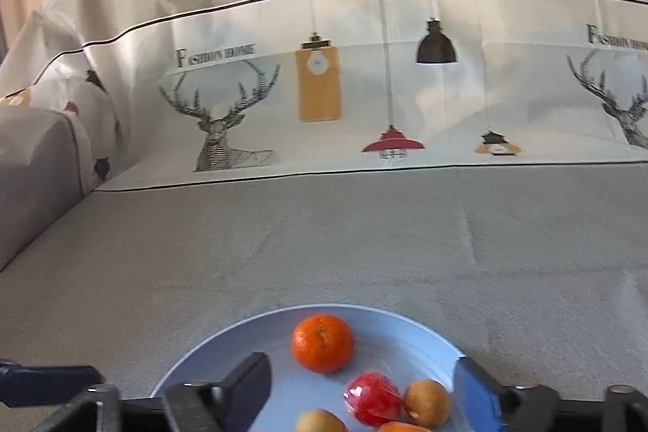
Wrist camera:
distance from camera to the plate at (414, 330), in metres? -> Approximately 0.267 m
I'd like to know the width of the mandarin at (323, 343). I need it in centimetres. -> Approximately 3.9 cm
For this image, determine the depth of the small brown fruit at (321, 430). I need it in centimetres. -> Approximately 20.9 cm
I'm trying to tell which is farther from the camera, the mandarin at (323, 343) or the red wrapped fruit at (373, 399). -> The mandarin
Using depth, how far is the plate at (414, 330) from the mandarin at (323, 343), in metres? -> Approximately 0.057 m
